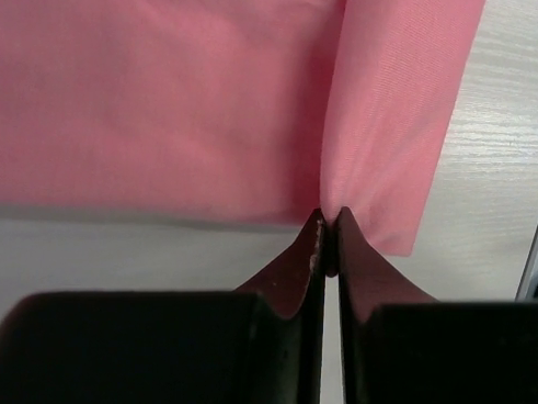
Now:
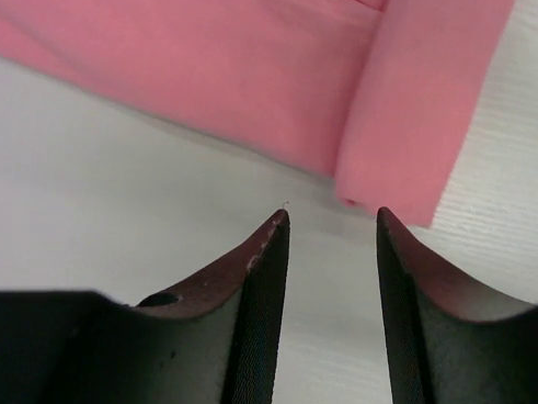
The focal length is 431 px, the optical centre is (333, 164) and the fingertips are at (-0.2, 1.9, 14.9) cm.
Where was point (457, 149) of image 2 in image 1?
[439, 158]
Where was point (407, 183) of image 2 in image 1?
[391, 213]
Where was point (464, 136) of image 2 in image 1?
[442, 143]
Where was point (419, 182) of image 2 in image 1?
[403, 208]
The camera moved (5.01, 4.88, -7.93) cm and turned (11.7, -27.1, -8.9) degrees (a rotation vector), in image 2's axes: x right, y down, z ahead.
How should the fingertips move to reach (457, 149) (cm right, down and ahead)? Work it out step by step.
Match in image 1: (439, 158)
Lens distortion: small
Without the rotation = (439, 158) rotated by (-11.7, 27.1, 8.9) degrees = (705, 301)
Parallax in x = 705 - 457 = 248 px
Pixels from centre = 705 - 333 = 372 px
Depth = (focal length * move right - pixels from centre * move ahead) / parallax = (431 * 5.01 - 372 * (-7.93)) / 248 = (2159.31 - (-2949.96)) / 248 = 5109.27 / 248 = 20.6 cm
Right of the camera = (x - centre x) * depth / focal length = (457 - 333) * 20.6 / 431 = 5.9 cm
Down from the camera = (y - centre y) * depth / focal length = (149 - 164) * 20.6 / 431 = -0.7 cm
From the fingertips = (right, down, depth) - fingertips = (5.9, -0.7, 20.6) - (-0.2, 1.9, 14.9) = (6.1, -2.6, 5.7) cm
If I closed now, would that point be between the fingertips? no
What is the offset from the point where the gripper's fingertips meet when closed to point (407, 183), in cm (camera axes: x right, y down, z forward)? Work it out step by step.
Match in image 1: (391, 213)
Lens distortion: small
Without the rotation = (391, 213) rotated by (-11.7, 27.1, 8.9) degrees = (623, 357)
Parallax in x = 623 - 407 = 216 px
Pixels from centre = 623 - 333 = 290 px
Depth = (focal length * move right - pixels from centre * move ahead) / parallax = (431 * 5.01 - 290 * (-7.93)) / 216 = (2159.31 - (-2299.7)) / 216 = 4459.01 / 216 = 20.6 cm
Right of the camera = (x - centre x) * depth / focal length = (407 - 333) * 20.6 / 431 = 3.5 cm
Down from the camera = (y - centre y) * depth / focal length = (183 - 164) * 20.6 / 431 = 0.9 cm
From the fingertips = (right, down, depth) - fingertips = (3.5, 0.9, 20.6) - (-0.2, 1.9, 14.9) = (3.7, -1.0, 5.7) cm
If I closed now, would that point be between the fingertips? no
